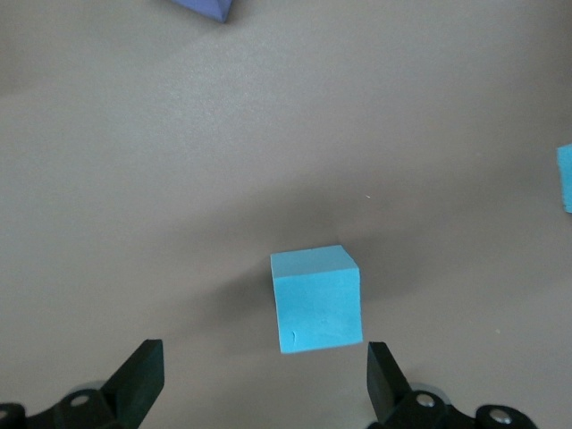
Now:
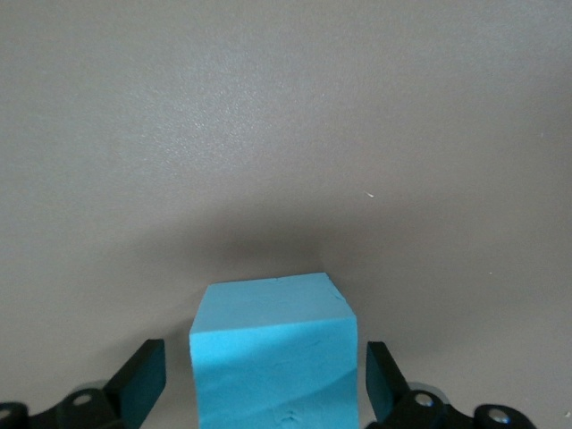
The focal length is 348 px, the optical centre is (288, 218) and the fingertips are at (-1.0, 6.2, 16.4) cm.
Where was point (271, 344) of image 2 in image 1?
[315, 284]
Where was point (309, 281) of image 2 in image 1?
[332, 250]
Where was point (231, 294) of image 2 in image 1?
[287, 259]
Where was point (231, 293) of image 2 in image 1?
[287, 259]
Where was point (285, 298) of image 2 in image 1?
[319, 260]
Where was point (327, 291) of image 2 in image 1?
[343, 255]
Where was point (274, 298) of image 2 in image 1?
[313, 260]
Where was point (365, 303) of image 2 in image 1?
[365, 262]
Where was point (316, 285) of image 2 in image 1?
[336, 252]
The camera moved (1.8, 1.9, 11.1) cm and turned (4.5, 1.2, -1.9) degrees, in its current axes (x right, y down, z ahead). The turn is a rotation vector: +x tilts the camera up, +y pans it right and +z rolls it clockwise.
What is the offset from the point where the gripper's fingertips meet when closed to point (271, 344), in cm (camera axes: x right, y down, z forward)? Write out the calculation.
Match in image 1: (315, 284)
Lens distortion: small
Without the rotation = (315, 284) rotated by (-4.5, -1.2, 1.9) degrees = (305, 313)
Parallax in x = 305 - 271 = 34 px
Pixels from centre = 305 - 288 = 17 px
Depth = (focal length × move right - pixels from centre × move ahead) / parallax = (348 × 1.8 - 17 × 11.1) / 34 = (626.4 - 188.7) / 34 = 437.7 / 34 = 12.9 cm
Right of the camera = (x - centre x) × depth / focal length = (271 - 288) × 12.9 / 348 = -0.6 cm
Down from the camera = (y - centre y) × depth / focal length = (344 - 218) × 12.9 / 348 = 4.7 cm
From the fingertips = (right, down, depth) - fingertips = (-0.6, 4.7, 12.9) - (-1.0, 6.2, 16.4) = (0.4, -1.5, -3.5) cm
Between the fingers? no
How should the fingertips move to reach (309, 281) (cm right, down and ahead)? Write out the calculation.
Match in image 1: (332, 250)
Lens distortion: small
Without the rotation = (332, 250) rotated by (-4.5, -1.2, 1.9) degrees = (323, 279)
Parallax in x = 323 - 309 = 14 px
Pixels from centre = 323 - 288 = 35 px
Depth = (focal length × move right - pixels from centre × move ahead) / parallax = (348 × 1.8 - 35 × 11.1) / 14 = (626.4 - 388.5) / 14 = 237.9 / 14 = 17.0 cm
Right of the camera = (x - centre x) × depth / focal length = (309 - 288) × 17.0 / 348 = 1.0 cm
Down from the camera = (y - centre y) × depth / focal length = (281 - 218) × 17.0 / 348 = 3.1 cm
From the fingertips = (right, down, depth) - fingertips = (1.0, 3.1, 17.0) - (-1.0, 6.2, 16.4) = (2.0, -3.1, 0.6) cm
Between the fingers? no
